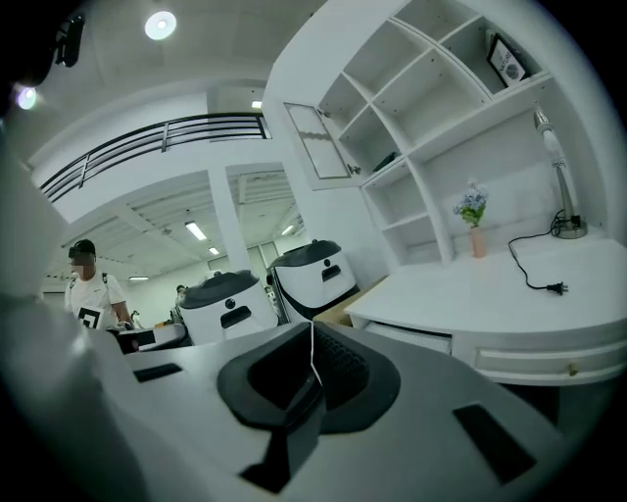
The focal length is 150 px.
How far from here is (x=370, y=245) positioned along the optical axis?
109.0 centimetres

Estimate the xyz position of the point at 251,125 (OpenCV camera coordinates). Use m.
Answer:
(-1.024, -2.085, 1.921)

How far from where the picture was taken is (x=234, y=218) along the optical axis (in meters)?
1.486

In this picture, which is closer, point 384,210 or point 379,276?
point 384,210

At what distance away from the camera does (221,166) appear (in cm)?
148.6

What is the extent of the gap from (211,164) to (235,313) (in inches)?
69.24

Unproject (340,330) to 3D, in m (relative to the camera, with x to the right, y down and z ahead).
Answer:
(0.018, 0.052, 0.088)

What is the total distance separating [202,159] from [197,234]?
83.33 inches

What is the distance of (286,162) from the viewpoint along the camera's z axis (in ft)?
5.792

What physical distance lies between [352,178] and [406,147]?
294 mm

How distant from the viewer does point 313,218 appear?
1641 mm

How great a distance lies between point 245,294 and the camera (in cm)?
74.5

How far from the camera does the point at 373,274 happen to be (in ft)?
3.738

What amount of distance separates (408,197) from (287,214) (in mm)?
3896

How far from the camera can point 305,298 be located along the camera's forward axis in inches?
36.16

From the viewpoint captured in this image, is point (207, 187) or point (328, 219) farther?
point (207, 187)

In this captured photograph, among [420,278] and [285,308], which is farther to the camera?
[285,308]

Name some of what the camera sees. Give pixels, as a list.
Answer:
- desk (509, 290)
